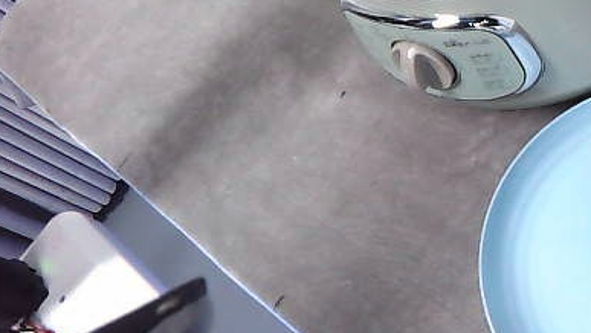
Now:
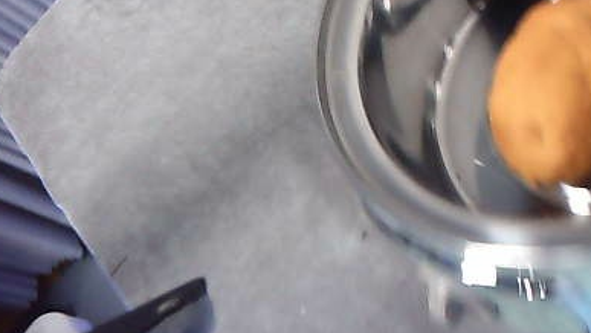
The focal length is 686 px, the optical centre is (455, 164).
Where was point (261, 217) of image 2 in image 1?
[252, 98]
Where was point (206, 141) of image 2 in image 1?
[197, 50]
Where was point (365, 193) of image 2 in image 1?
out of view
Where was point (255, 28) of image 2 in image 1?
out of view
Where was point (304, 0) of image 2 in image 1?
out of view
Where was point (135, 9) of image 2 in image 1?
out of view
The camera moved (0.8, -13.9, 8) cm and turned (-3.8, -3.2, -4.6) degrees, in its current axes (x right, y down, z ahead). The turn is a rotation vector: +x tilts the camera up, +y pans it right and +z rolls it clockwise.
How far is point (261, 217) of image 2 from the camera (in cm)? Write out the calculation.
In image 1: (252, 98)
Lens distortion: small
Corrected for the turn = (252, 98) rotated by (3.8, 3.2, 4.6) degrees = (299, 39)
Shift in y = 39 − 217 = -178 px
Pixels from centre = 39 − 164 = -125 px
Depth = (focal length × move down − pixels from centre × move ahead) ÷ shift = (686 × (-13.9) − (-125) × 8) ÷ (-178) = (-9535.4 − (-1000)) ÷ (-178) = -8535.4 ÷ (-178) = 48.0 cm
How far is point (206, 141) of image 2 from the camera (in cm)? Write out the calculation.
In image 1: (197, 50)
Lens distortion: small
Corrected for the turn = (197, 50) rotated by (3.8, 3.2, 4.6) degrees = (248, -14)
Shift in y = -14 − 141 = -155 px
Pixels from centre = -14 − 164 = -178 px
Depth = (focal length × move down − pixels from centre × move ahead) ÷ shift = (686 × (-13.9) − (-178) × 8) ÷ (-155) = (-9535.4 − (-1424)) ÷ (-155) = -8111.4 ÷ (-155) = 52.3 cm
